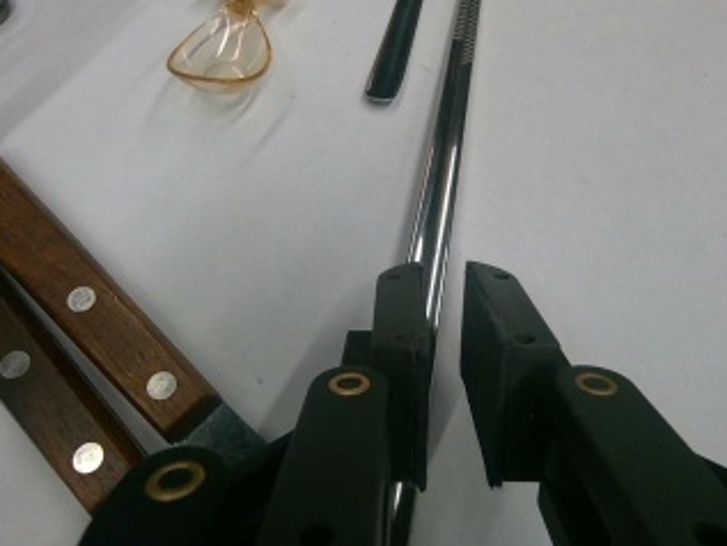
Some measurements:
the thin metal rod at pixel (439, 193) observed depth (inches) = 5
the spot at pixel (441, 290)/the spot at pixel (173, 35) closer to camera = spot at pixel (441, 290)
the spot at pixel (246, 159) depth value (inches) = 6
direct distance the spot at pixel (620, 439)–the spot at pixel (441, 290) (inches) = 2
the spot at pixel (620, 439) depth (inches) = 2
